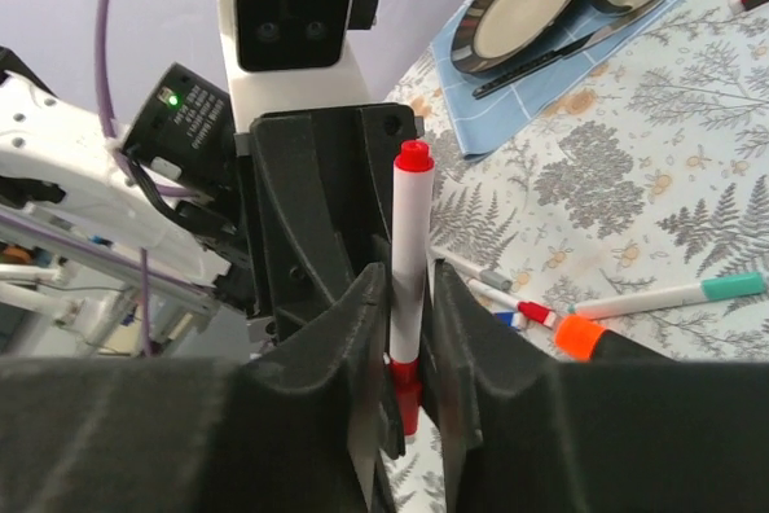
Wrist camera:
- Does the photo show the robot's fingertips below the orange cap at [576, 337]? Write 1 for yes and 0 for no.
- 0
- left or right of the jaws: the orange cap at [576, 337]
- right
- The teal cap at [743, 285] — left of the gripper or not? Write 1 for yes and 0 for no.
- 0
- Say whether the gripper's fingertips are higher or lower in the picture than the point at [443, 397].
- higher
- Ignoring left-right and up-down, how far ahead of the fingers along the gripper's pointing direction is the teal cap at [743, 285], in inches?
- 2.8 inches
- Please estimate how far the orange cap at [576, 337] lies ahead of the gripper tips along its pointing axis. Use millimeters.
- 72 millimeters
